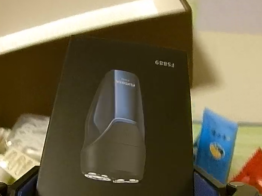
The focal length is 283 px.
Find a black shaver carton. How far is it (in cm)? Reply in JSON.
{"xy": [120, 143], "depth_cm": 12.3}
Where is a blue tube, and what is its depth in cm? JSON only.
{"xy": [214, 147], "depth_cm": 27.7}
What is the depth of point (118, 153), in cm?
12.1
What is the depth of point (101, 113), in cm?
13.0
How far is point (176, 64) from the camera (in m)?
0.155
